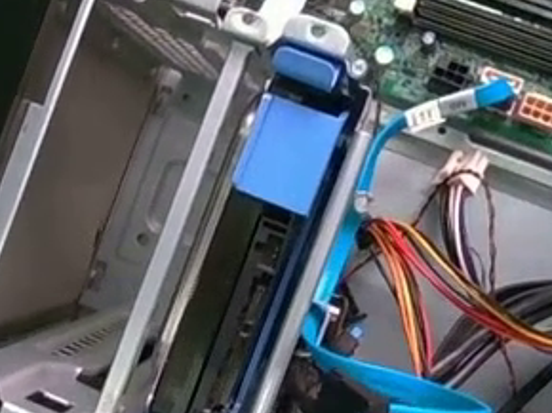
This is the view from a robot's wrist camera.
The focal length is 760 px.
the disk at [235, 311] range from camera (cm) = 19.9
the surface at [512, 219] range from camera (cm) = 33.3
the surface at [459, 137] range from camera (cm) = 33.5
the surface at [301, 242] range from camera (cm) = 19.8
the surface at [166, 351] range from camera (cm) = 20.1
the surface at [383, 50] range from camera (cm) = 32.3
